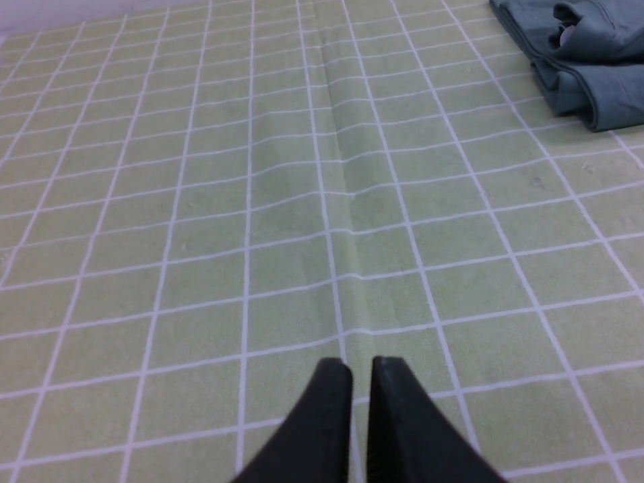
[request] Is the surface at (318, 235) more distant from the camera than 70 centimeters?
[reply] no
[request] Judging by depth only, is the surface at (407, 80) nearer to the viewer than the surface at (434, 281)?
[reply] no
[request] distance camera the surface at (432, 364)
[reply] 27.1 centimeters
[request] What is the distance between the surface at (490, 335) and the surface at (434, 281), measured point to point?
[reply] 4.4 centimeters
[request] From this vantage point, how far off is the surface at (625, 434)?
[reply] 23.1 centimeters
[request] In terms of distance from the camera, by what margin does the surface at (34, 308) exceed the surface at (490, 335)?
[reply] 6.5 centimeters
